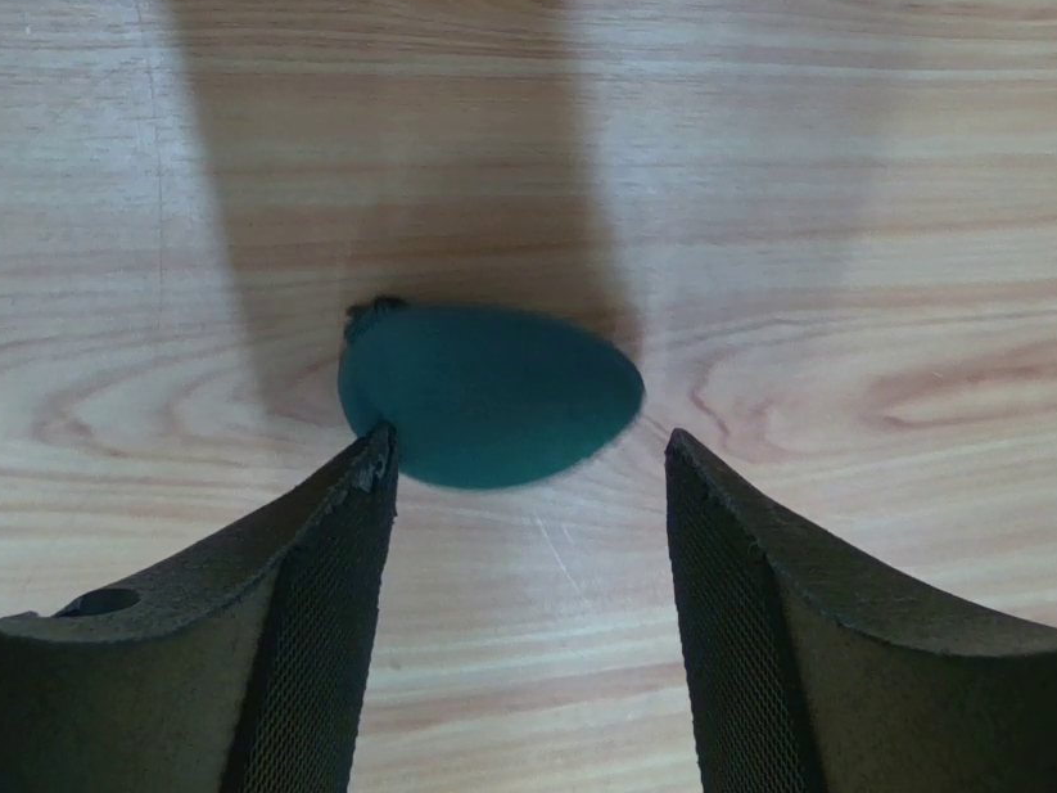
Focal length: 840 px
<question>Give the pixel coordinates of the flat dark-green disc.</question>
<answer>(489, 391)</answer>
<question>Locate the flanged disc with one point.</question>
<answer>I can't spot any flanged disc.</answer>
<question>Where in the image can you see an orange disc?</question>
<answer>I'd need a view that shows the orange disc, and this one doesn't.</answer>
